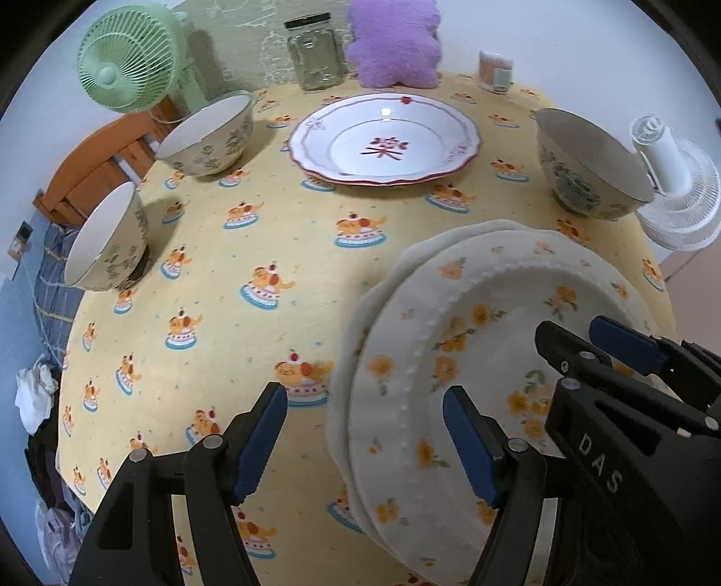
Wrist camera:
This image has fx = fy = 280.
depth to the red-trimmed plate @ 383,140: 240 mm.
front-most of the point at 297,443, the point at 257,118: The point at 297,443.
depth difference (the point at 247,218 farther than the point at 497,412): 91 mm.
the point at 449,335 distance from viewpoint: 133 mm.
